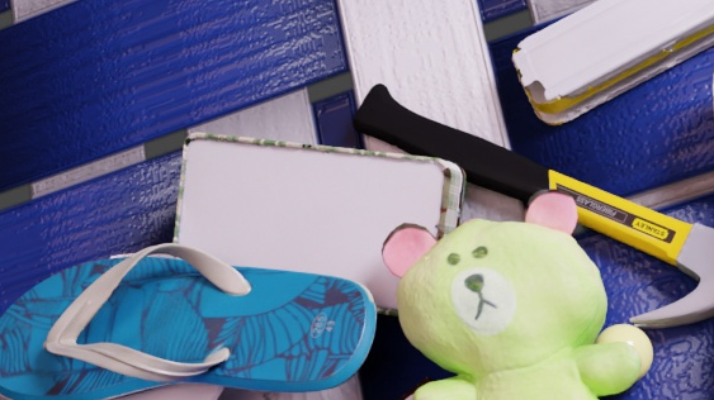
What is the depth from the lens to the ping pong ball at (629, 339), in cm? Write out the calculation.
Edge pixels: (604, 329), (652, 364)
Actual size across the view ≈ 3.9 cm
Size in pixels = √((652 − 604)² + (364 − 329)²) = 59 px
Focal length ≈ 1160 px
Distance from the camera = focal length × actual size / size in pixels = 1160 × 3.9 / 59 = 76.7 cm
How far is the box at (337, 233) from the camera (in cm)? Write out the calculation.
Edge pixels: (178, 194), (457, 224)
Actual size across the view ≈ 20.0 cm
Size in pixels = √((457 − 178)² + (224 − 194)²) = 281 px
Distance from the camera = focal length × actual size / size in pixels = 1160 × 20.0 / 281 = 82.6 cm
